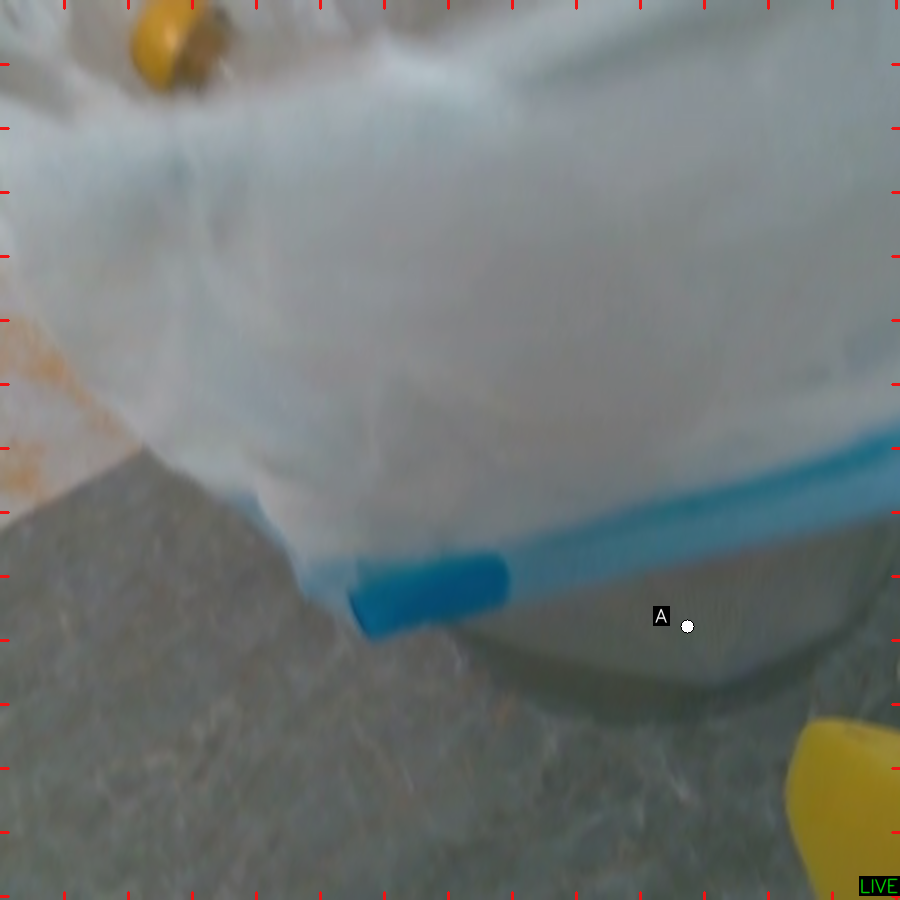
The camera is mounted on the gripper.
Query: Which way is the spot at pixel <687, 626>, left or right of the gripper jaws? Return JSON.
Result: {"result": "right"}
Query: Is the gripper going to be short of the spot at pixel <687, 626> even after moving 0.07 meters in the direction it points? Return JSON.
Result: {"result": true}
